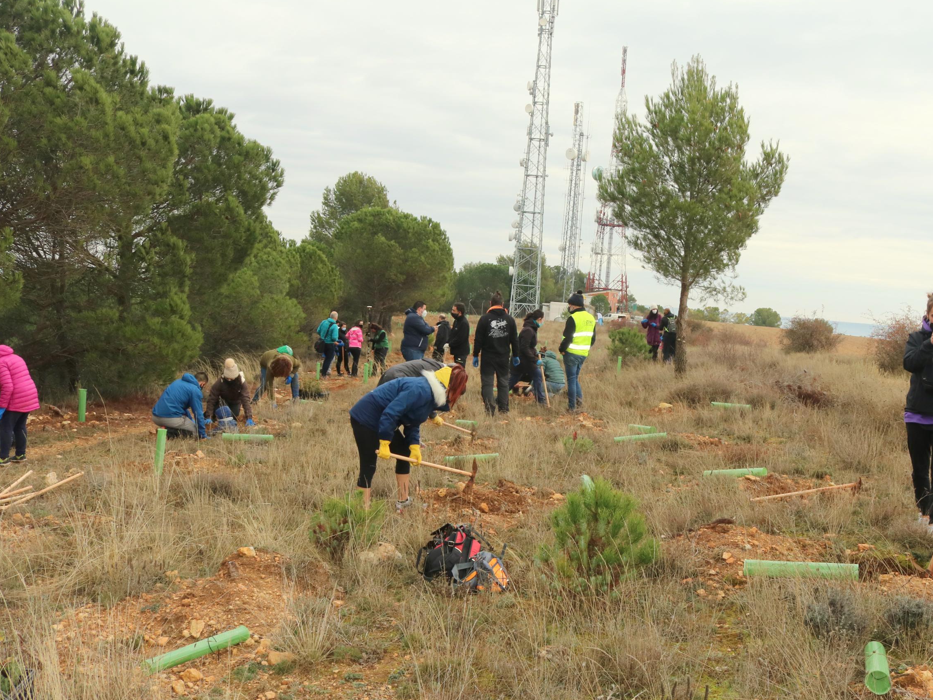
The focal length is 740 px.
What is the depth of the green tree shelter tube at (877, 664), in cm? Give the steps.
Edge pixels: (877, 641), (877, 694)
True size ~ 23.0 cm
Size in pixels = 694 - 641 = 53 px
Distance from the camera = focal length * true size / size in pixels = 740 * 23.0 / 53 = 321.1 cm
